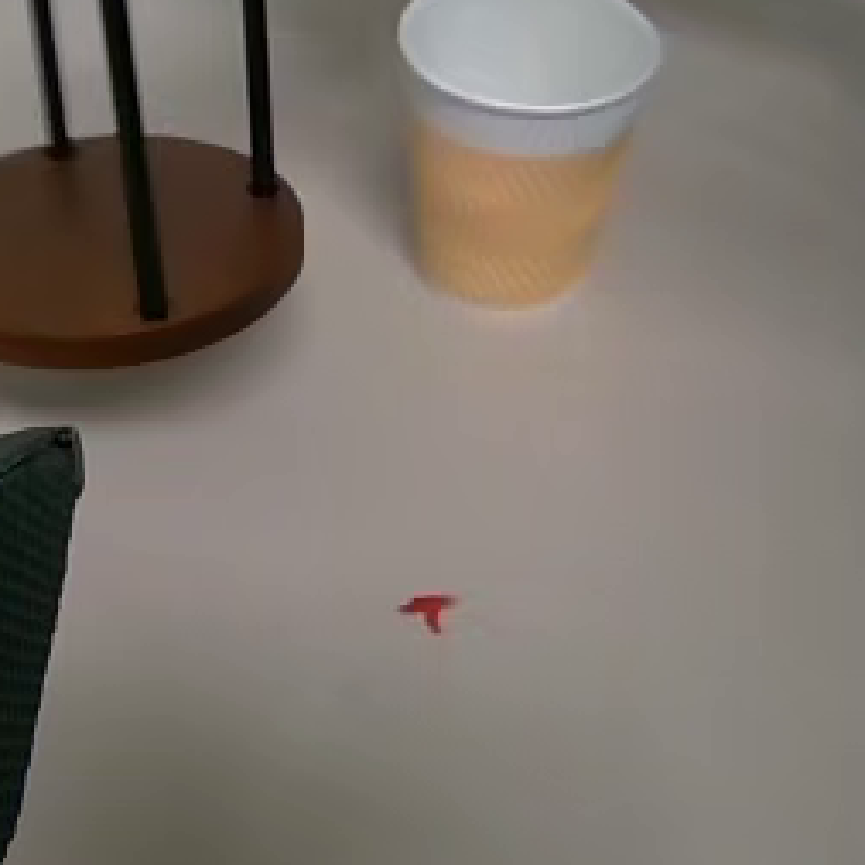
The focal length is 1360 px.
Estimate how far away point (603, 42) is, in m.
0.38
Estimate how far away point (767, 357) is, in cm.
39.7
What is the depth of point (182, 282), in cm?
35.4
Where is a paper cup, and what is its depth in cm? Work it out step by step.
Location: (535, 66)
Edge pixels: (415, 140), (627, 140)
Size in pixels = 627 - 415 = 212 px
True size ≈ 5.8 cm
Distance from the camera = focal length × true size / size in pixels = 1360 × 5.8 / 212 = 37.2 cm
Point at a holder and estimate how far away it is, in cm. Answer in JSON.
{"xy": [49, 220], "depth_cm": 37.5}
